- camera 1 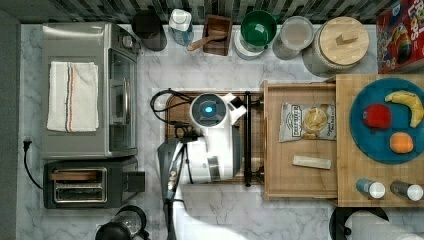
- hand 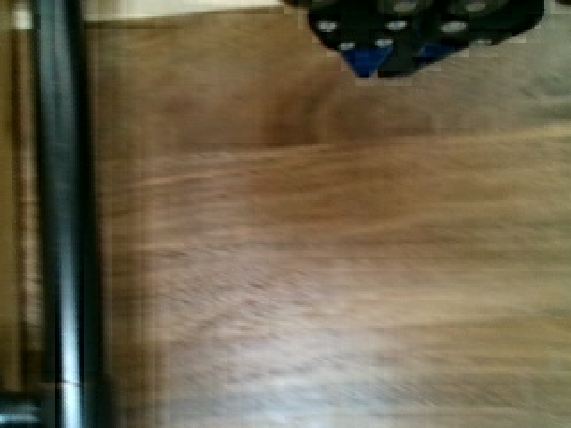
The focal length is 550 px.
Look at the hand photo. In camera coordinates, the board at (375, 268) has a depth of 25 cm.
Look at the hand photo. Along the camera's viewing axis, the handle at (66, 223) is 19 cm out.
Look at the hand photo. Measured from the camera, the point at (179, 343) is 25 cm away.
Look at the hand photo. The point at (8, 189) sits 25 cm from the camera.
